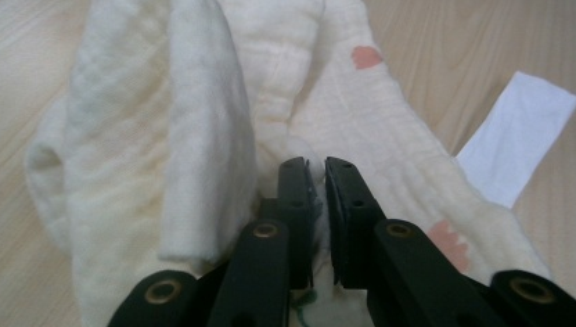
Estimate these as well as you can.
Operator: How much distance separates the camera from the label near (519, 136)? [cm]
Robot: 14.5 cm
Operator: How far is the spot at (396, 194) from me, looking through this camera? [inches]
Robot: 4.0 in
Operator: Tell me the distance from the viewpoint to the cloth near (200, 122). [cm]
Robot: 8.0 cm
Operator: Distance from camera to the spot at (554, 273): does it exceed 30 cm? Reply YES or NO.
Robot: NO
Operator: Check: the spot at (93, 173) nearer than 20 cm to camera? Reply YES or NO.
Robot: YES
